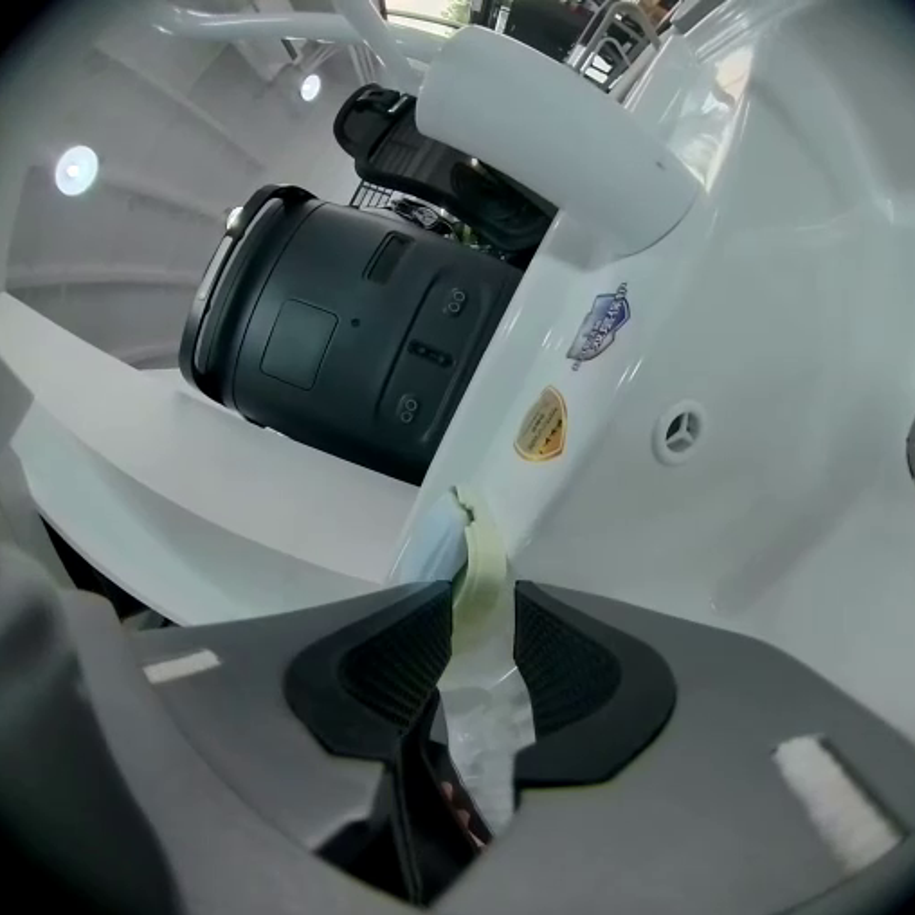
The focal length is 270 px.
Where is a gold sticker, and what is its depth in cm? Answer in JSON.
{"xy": [541, 424], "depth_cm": 13.4}
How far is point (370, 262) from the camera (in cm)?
43.3
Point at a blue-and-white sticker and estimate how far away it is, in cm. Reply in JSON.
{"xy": [602, 332], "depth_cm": 11.1}
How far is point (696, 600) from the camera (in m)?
0.117
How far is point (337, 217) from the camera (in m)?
0.410
